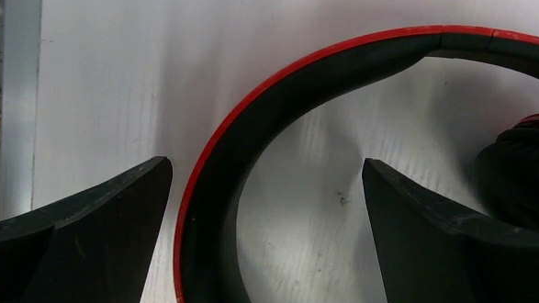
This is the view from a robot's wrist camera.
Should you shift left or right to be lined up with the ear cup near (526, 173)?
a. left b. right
b. right
